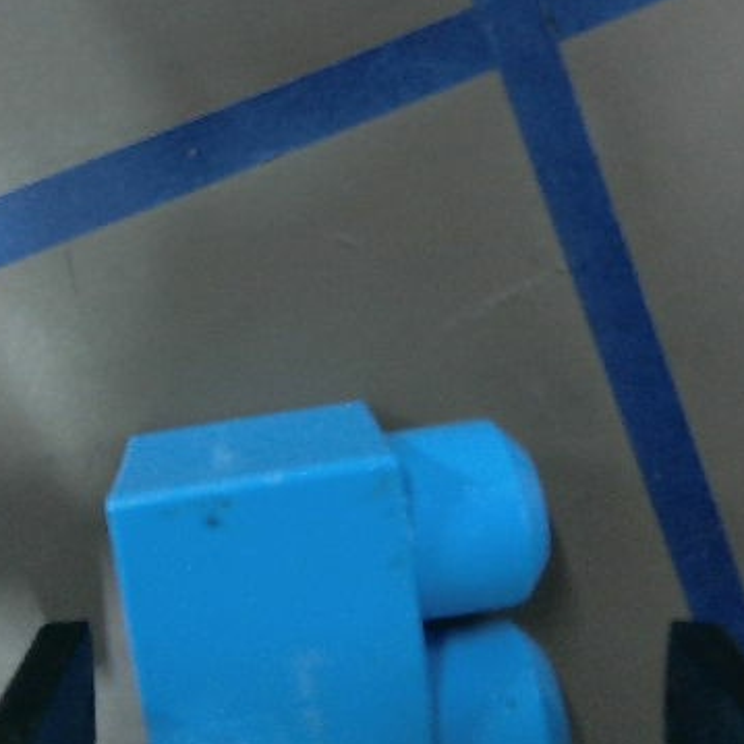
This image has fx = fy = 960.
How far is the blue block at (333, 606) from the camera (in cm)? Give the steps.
Real span ≈ 5.4 cm
Edge pixels: (129, 626), (529, 588)
Apparent span = √((529 − 129)² + (626 − 588)²) = 402 px
Depth = focal length × real span ÷ apparent span = 960 × 5.4 ÷ 402 = 12.9 cm
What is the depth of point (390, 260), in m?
0.15
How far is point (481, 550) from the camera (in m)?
0.13
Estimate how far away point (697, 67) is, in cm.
14.9
